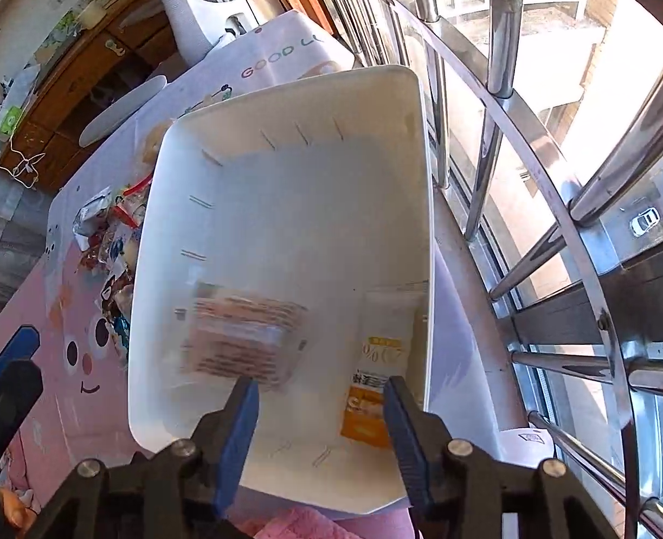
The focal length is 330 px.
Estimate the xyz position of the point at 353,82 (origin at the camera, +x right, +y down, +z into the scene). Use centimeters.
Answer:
(1.9, -15.5, 24.3)

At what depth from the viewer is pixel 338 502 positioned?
0.561 feet

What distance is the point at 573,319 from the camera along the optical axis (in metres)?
0.271

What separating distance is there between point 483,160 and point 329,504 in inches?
13.52

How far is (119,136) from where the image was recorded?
1.581 feet

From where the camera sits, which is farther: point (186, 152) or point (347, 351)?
point (186, 152)

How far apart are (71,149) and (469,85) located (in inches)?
59.90

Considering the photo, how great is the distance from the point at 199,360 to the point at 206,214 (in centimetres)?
16.2

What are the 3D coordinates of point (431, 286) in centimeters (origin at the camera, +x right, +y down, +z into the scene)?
(5.5, 0.9, 17.8)

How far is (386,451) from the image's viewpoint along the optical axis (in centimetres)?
23.5

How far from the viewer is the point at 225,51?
431 millimetres

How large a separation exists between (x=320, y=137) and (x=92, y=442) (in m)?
0.546

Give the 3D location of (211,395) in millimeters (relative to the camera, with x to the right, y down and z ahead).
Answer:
(-109, 112, 270)

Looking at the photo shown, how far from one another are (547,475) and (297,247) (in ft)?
0.903

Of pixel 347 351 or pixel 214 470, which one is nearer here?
pixel 214 470

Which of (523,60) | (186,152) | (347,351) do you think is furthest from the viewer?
(186,152)

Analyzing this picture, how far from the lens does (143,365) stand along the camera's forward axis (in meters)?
0.254

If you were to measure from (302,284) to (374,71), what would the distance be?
7.71 inches

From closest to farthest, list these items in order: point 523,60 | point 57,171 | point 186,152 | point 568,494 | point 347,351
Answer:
point 568,494 → point 523,60 → point 347,351 → point 186,152 → point 57,171

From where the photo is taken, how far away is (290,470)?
21.9 cm

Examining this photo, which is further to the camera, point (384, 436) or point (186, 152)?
point (186, 152)

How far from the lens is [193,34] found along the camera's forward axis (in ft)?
1.568

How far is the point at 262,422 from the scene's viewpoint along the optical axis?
0.935 ft
